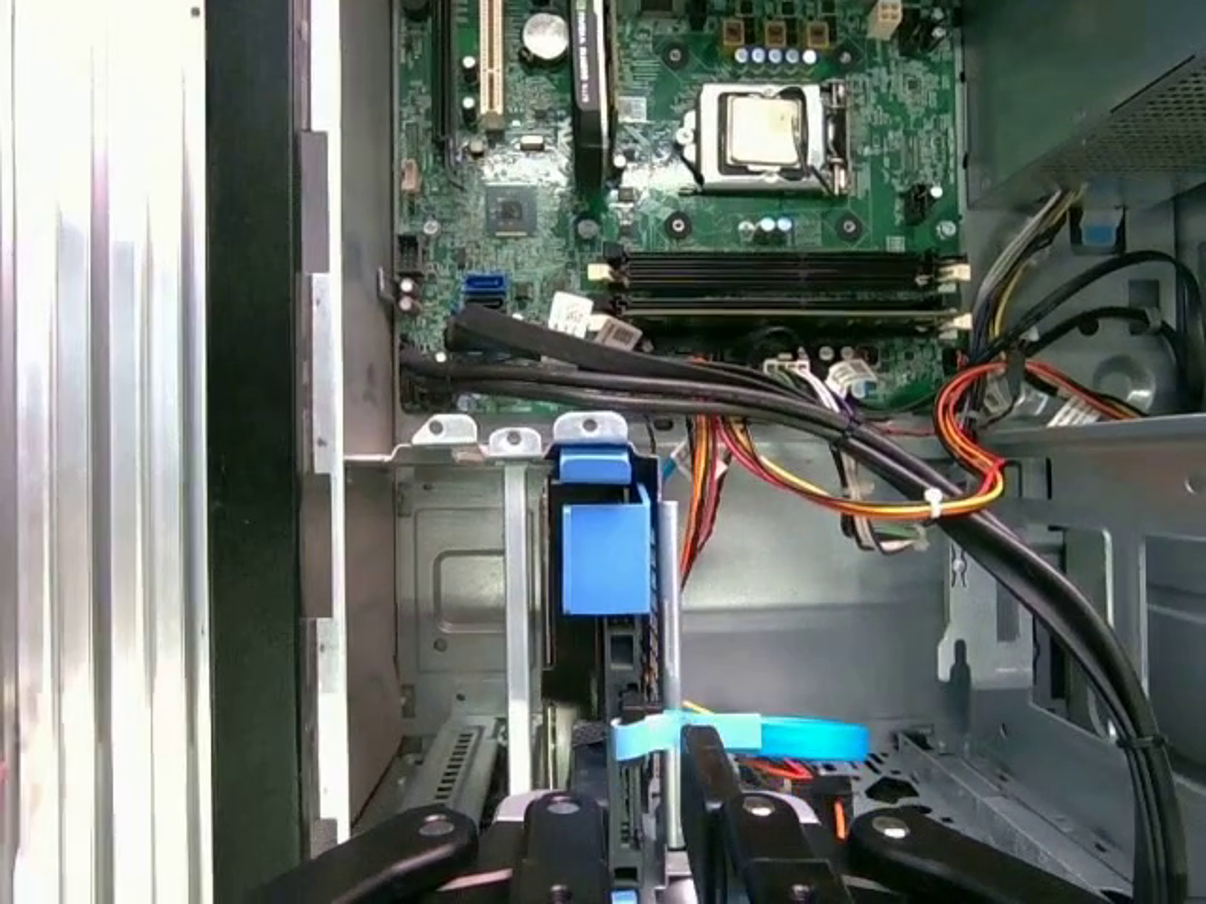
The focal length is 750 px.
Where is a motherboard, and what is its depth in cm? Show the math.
Location: (671, 177)
Edges: (396, 200), (960, 200)
Size in pixels = 960 − 396 = 564 px
Physical size ≈ 24.5 cm
Distance from the camera = focal length × physical size / size in pixels = 750 × 24.5 / 564 = 32.6 cm
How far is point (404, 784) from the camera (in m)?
0.28
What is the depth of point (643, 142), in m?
0.32
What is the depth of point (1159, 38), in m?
0.22
